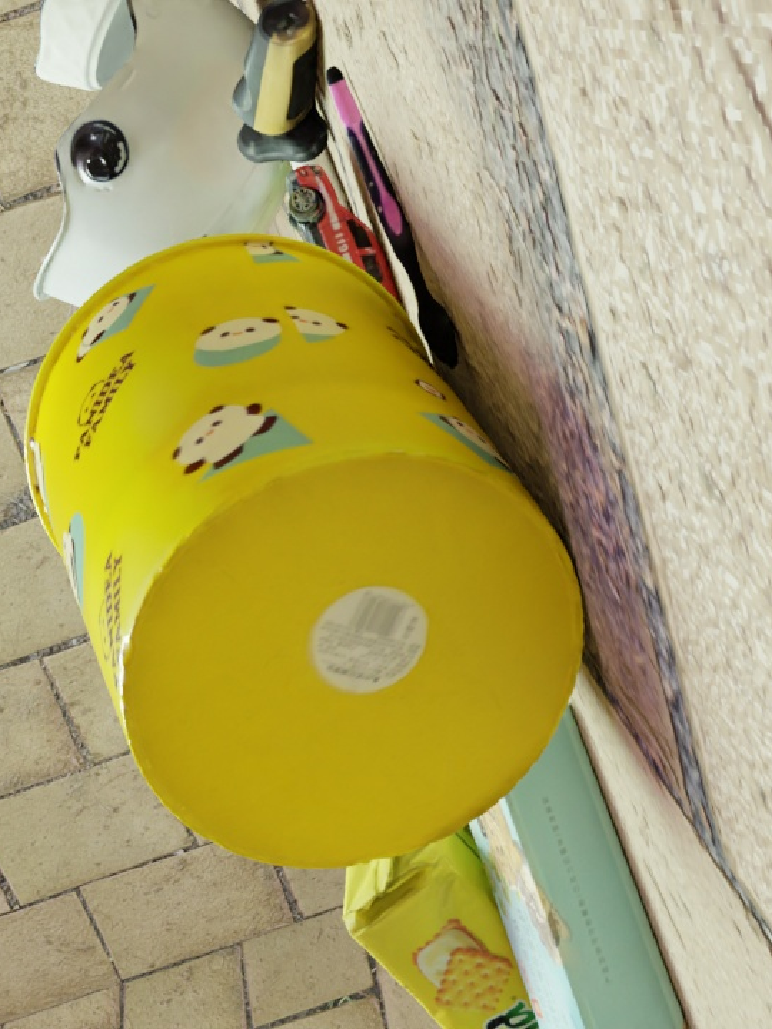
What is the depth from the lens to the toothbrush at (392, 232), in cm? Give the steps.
Opposite edges: (326, 71), (455, 368)
Physical size across the line of sight ≈ 15.6 cm
Size in the image = √((455 - 326)² + (368 - 71)²) = 324 px
Focal length ≈ 1310 px
Distance = focal length · physical size / size in the image = 1310 · 15.6 / 324 = 63.1 cm
